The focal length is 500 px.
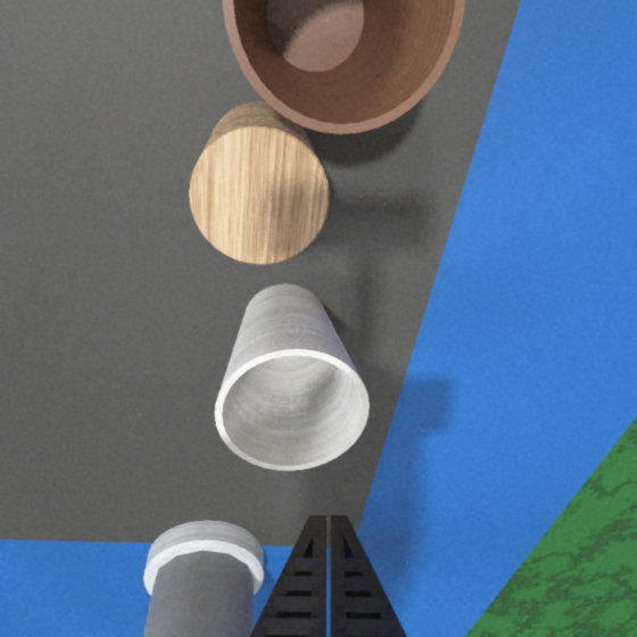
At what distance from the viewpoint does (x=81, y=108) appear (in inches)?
9.29

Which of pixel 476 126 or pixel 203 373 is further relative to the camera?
pixel 203 373

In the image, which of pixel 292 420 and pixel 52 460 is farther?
pixel 52 460

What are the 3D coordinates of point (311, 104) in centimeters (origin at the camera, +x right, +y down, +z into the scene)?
(-0.3, -7.6, 17.6)

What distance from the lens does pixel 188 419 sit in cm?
33.1

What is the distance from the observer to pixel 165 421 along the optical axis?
12.97 inches

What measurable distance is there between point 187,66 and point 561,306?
0.842 feet

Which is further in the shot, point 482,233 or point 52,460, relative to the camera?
point 52,460

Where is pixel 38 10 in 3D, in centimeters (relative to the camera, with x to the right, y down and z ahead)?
(-12.1, -13.3, 21.6)

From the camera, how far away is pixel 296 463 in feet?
0.796

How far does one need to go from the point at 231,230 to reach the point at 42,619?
1.360 feet

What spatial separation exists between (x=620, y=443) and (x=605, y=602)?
0.903 metres

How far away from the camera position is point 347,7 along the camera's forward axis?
224 mm

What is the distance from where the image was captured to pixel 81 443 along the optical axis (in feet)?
1.086

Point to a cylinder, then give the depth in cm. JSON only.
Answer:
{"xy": [258, 187], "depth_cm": 18.2}

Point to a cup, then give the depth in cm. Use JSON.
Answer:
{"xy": [289, 391], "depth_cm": 28.2}

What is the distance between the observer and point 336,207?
271mm

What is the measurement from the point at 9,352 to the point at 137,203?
4.83 inches

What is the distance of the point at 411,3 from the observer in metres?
0.176
